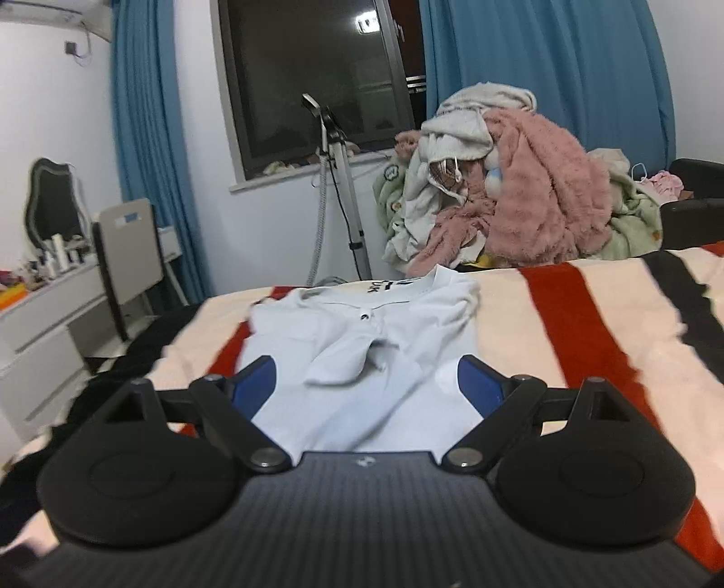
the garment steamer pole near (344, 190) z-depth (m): 1.246
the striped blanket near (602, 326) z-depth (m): 0.320
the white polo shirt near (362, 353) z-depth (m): 0.317
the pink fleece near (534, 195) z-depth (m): 0.835
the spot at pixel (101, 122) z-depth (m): 1.276
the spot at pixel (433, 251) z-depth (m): 1.035
